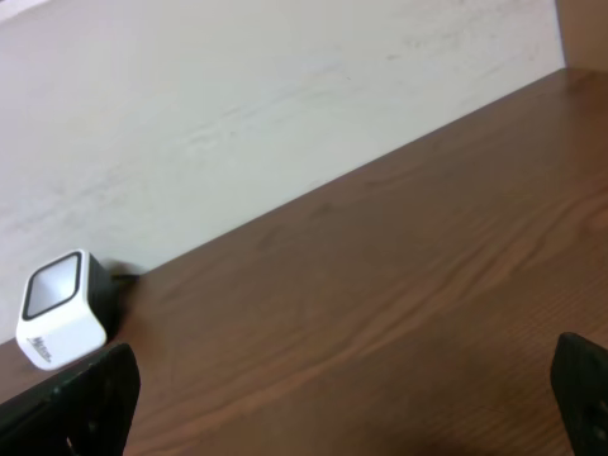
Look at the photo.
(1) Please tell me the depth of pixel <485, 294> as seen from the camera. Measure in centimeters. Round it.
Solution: 31 centimeters
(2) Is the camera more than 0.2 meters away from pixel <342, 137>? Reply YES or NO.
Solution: YES
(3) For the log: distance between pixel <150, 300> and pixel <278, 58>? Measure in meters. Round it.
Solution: 0.35 meters
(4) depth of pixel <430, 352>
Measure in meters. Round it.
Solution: 0.29 meters
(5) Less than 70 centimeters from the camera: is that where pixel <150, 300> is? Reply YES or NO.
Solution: YES
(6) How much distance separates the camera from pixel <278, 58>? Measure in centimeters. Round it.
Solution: 53 centimeters
